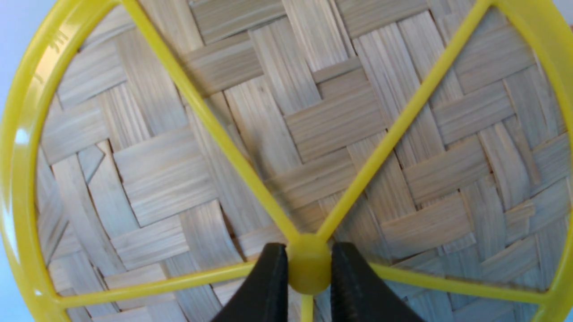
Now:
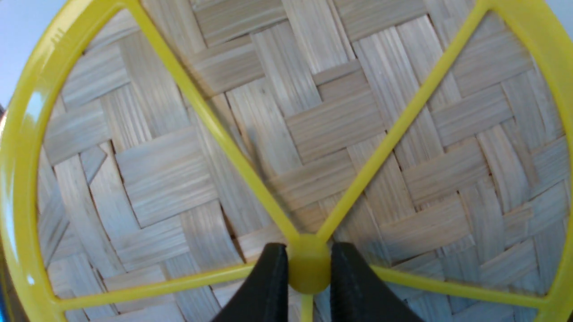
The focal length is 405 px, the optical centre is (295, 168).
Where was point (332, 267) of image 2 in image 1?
on the gripper
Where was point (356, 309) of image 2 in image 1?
on the gripper
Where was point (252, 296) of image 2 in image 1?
on the gripper
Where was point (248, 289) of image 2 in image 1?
on the gripper
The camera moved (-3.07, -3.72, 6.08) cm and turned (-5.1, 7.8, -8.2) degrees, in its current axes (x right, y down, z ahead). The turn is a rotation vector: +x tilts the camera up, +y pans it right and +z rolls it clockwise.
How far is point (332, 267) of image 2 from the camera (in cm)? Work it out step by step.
Match in image 1: it moves with the camera, so can't triangulate
Estimated depth ≈ 10.8 cm
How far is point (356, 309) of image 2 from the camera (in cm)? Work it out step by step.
Match in image 1: it moves with the camera, so can't triangulate
Estimated depth ≈ 8.1 cm
